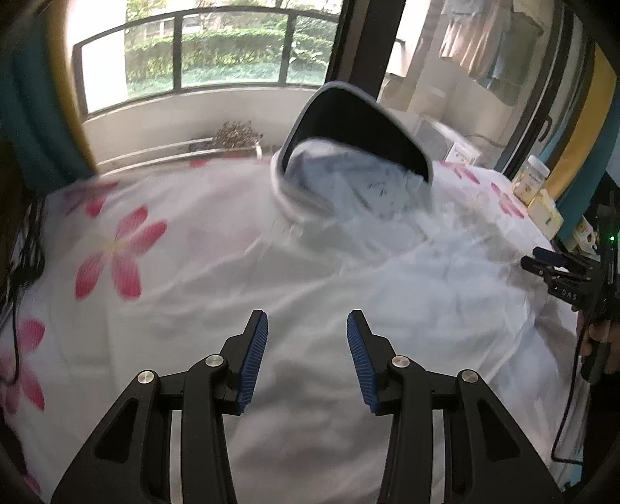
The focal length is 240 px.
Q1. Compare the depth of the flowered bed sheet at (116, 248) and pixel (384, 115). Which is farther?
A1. Pixel (384, 115), I'd say.

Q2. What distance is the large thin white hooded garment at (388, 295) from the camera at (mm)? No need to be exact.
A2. It's roughly 177 mm from the lens.

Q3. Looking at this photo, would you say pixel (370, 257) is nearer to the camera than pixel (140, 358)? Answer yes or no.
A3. No

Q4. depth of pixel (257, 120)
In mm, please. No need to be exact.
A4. Pixel (257, 120) sits about 1464 mm away.

